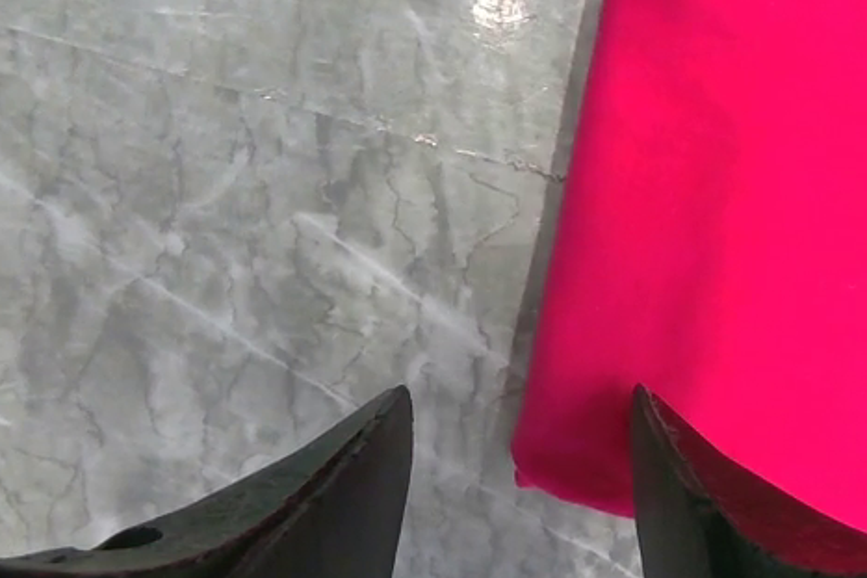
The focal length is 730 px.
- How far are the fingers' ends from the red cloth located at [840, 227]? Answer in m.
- 0.08 meters
